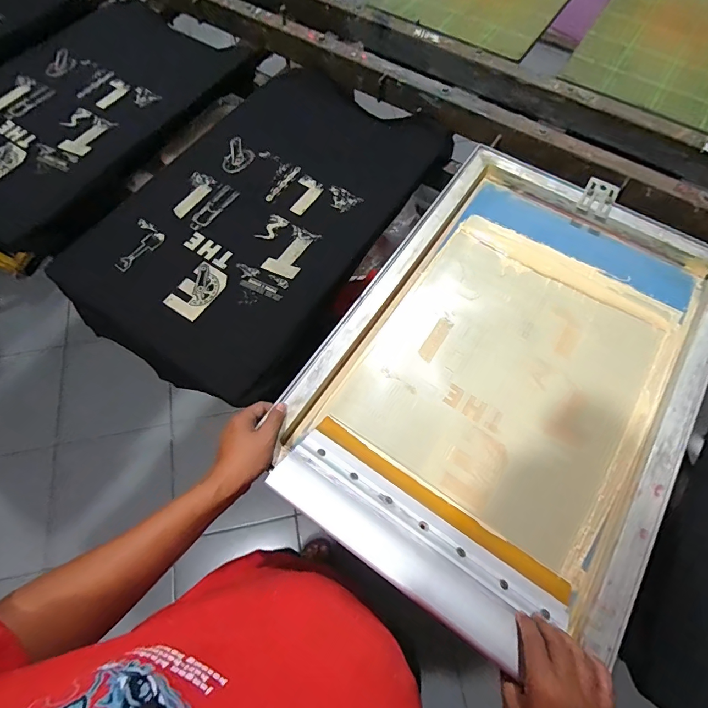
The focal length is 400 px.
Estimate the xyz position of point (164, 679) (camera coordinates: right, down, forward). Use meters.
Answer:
(-0.107, 0.183, 0.228)

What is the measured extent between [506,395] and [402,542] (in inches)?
9.90

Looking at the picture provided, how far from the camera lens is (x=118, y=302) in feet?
2.099

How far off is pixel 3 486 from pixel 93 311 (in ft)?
5.412

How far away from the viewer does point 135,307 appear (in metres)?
0.632

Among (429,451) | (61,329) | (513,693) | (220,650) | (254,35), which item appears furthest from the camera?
(61,329)

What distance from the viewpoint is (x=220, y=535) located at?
1.204 meters

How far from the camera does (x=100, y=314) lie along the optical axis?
0.634m

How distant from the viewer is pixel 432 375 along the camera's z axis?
0.580 metres

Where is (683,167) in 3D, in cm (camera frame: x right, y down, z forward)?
(60.1, -33.9, 73.8)

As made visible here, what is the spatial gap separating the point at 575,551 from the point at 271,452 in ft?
1.272

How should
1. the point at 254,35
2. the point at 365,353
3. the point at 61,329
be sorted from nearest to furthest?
the point at 365,353 < the point at 254,35 < the point at 61,329

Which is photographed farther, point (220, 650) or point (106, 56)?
point (106, 56)

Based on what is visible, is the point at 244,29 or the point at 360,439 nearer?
the point at 360,439

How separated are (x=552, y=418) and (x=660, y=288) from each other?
299 millimetres

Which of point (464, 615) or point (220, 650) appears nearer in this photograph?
point (220, 650)

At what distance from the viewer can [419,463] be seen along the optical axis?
21.02 inches

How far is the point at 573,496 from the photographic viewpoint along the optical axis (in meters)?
0.515

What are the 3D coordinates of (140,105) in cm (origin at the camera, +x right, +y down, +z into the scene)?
(-42.0, -49.0, 79.6)

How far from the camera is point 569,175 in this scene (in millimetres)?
711

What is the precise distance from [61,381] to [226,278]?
140.2 cm

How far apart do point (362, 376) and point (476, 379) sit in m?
0.163

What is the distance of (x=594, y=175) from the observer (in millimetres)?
699
